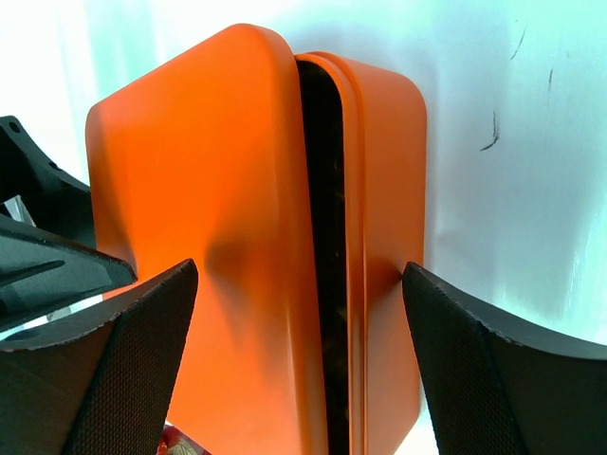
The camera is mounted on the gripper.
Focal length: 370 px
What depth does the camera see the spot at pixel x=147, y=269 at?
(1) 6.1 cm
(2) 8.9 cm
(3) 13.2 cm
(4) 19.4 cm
4
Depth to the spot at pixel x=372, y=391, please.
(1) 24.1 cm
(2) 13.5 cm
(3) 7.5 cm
2
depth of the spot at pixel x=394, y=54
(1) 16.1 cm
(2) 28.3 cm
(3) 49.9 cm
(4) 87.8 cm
1
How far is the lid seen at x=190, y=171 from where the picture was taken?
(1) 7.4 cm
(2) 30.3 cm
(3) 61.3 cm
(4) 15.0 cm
4
